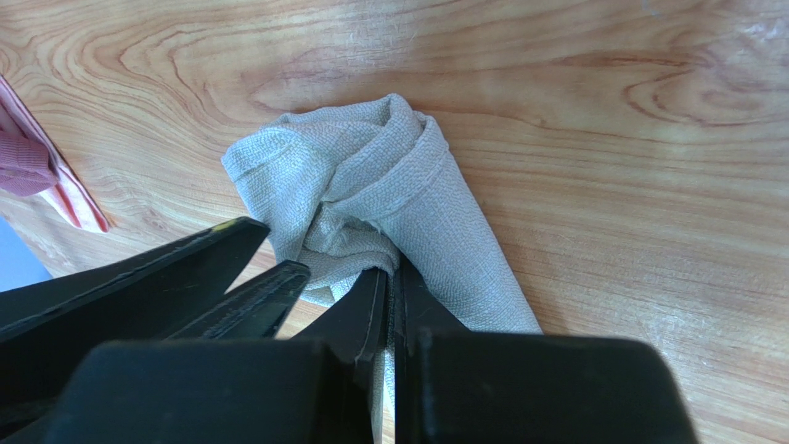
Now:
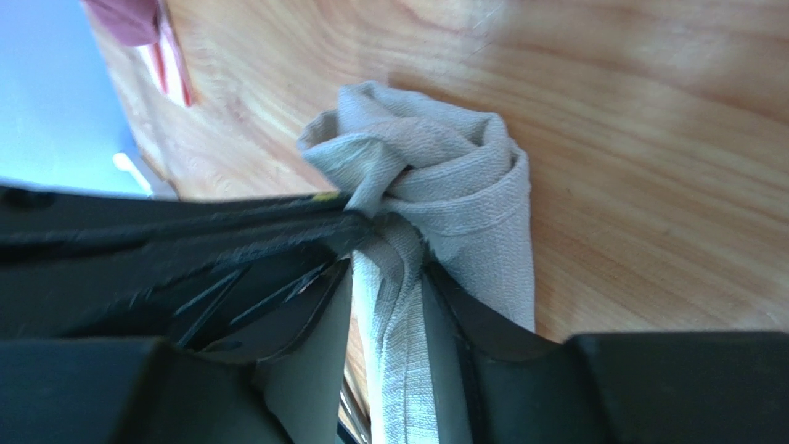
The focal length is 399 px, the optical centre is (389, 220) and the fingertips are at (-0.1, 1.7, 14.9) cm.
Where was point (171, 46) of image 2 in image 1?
[74, 182]
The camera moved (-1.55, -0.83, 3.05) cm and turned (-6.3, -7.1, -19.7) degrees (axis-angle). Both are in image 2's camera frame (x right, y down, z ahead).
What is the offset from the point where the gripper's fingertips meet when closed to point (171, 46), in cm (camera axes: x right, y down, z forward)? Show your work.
Match in image 1: (74, 182)
Lens distortion: small
With the camera's turn undone = (74, 182) rotated by (6.3, 7.1, 19.7) degrees = (175, 51)
Parallax in y = 51 - 46 = 5 px, too small to triangulate
Depth by eye ~ 28.5 cm
Right of the camera ~ -15.8 cm
Down from the camera ~ -12.6 cm
From the fingertips = (right, down, depth) - fingertips = (-15.8, -12.6, 28.5) - (-0.1, 1.7, 14.9) = (-15.7, -14.3, 13.6) cm
Between the fingers? no
